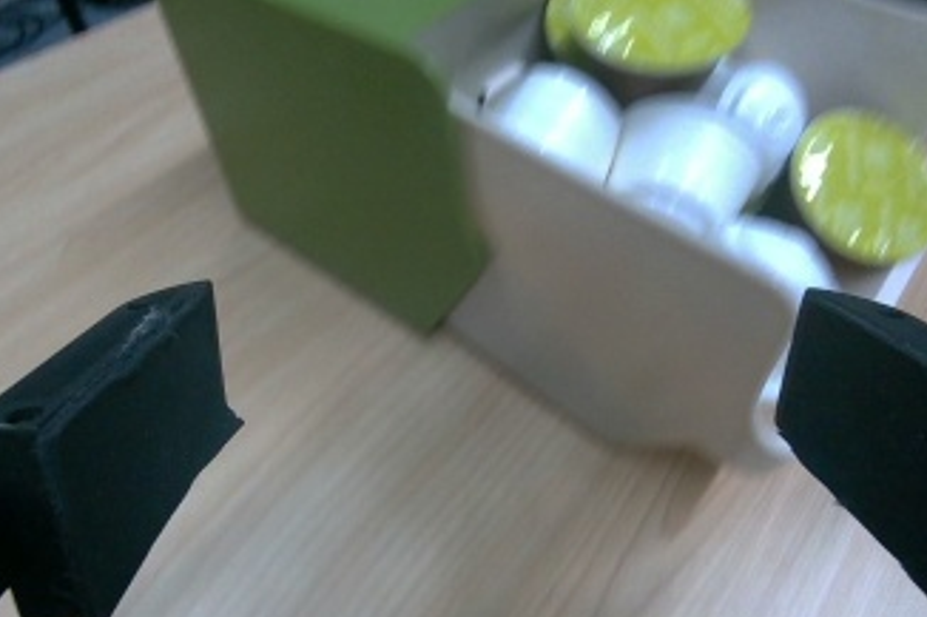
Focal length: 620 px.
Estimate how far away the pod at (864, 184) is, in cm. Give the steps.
Real size: about 5.3 cm
Edges: (807, 127), (926, 246)
Size in the image = sqrt((926 - 807)^2 + (246 - 127)^2) = 168 px
Depth = focal length * real size / size in the image = 620 * 5.3 / 168 = 19.6 cm
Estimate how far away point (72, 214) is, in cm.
31.1
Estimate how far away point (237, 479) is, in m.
0.220
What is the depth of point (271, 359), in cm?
25.2
